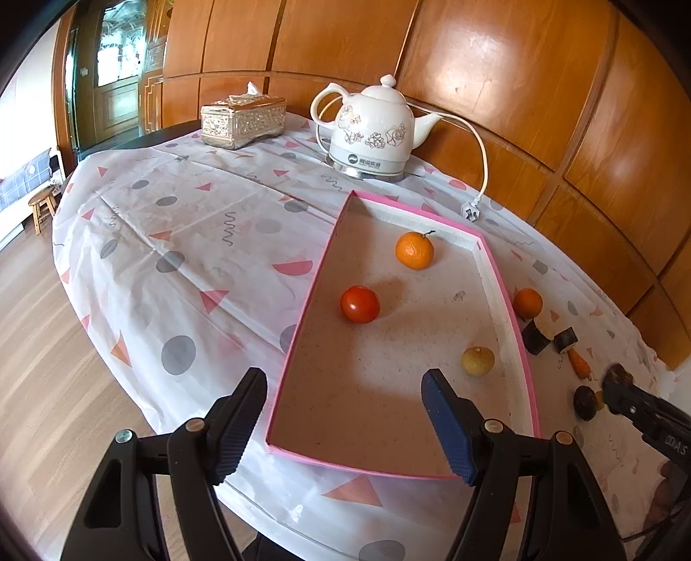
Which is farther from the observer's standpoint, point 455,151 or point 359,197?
point 455,151

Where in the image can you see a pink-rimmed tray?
(510, 297)

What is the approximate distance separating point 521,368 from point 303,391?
17.7 centimetres

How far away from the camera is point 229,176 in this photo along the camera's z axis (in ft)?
1.141

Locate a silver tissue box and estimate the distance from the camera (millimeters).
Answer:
[242, 121], 406 millimeters

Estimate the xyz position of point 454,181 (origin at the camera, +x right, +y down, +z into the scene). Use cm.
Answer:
(22.2, -23.6, 45.9)

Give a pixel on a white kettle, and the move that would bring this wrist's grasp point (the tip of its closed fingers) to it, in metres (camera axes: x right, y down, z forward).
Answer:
(371, 133), offset (0.045, -0.300, 0.232)

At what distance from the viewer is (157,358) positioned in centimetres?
15.6

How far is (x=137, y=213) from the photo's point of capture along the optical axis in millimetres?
251

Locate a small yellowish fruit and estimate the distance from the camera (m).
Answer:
(477,361), 0.183 m

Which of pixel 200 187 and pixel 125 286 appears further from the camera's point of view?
pixel 200 187

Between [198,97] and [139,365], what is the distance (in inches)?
40.54

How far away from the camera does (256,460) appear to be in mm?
133

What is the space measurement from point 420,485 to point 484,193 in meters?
0.532

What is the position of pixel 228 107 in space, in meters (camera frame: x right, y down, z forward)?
(-0.219, -0.369, 0.373)

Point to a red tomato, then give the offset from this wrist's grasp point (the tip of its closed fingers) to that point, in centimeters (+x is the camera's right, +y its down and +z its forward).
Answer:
(359, 304), offset (1.2, -3.1, 6.4)

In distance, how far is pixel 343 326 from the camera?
0.664 ft

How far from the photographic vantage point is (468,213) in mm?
397

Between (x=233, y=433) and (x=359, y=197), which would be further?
(x=359, y=197)

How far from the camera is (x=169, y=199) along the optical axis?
11.19 inches

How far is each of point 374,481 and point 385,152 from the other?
436 millimetres

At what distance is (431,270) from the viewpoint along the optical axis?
27.6 centimetres
